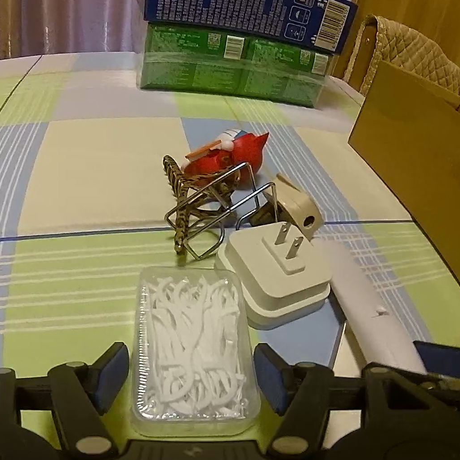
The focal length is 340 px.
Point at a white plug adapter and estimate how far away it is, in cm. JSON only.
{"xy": [284, 275], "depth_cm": 19.3}
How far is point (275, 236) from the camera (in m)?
0.208
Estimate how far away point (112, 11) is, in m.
1.003
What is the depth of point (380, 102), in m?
0.322
